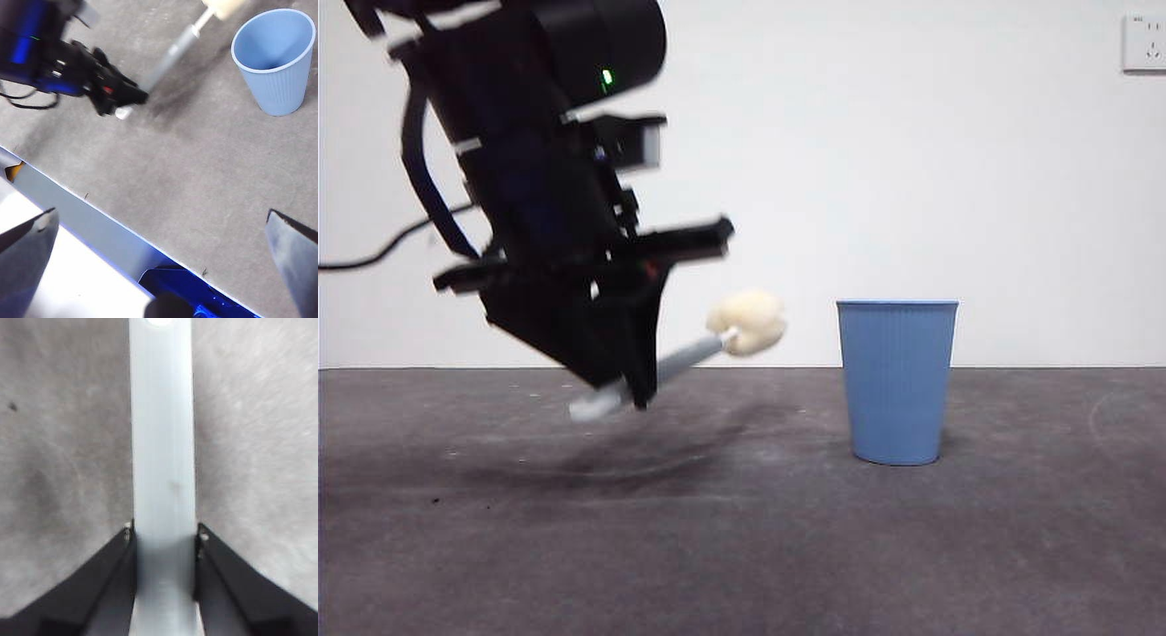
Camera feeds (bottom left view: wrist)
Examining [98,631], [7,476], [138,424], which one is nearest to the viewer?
[98,631]

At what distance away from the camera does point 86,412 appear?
0.616 feet

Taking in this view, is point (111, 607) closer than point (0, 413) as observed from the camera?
Yes

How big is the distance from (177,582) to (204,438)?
9.0cm

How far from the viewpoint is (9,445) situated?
18.4 centimetres

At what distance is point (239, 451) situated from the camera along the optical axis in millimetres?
194

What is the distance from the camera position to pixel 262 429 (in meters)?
0.196

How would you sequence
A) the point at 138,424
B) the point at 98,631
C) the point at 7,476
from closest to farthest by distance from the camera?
the point at 98,631 < the point at 138,424 < the point at 7,476

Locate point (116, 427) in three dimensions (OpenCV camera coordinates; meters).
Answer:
(-0.019, -0.023, 0.188)

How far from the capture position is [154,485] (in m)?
0.117

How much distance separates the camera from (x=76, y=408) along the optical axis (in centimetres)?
18.7

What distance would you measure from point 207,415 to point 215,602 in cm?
11.0

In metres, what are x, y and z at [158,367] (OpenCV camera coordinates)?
(0.000, -0.031, 0.114)

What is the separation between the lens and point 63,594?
0.090 m

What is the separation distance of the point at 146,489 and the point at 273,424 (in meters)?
0.103

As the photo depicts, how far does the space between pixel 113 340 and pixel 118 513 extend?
8.1cm

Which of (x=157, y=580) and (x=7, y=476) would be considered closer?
(x=157, y=580)

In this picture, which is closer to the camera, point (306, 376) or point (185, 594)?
point (185, 594)

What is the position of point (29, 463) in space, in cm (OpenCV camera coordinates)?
(-5.7, -0.6, 18.4)

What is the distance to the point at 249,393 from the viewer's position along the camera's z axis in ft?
0.646

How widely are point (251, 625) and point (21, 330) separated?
167mm

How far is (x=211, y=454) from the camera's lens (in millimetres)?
192

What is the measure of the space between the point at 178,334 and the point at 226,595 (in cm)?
7.0
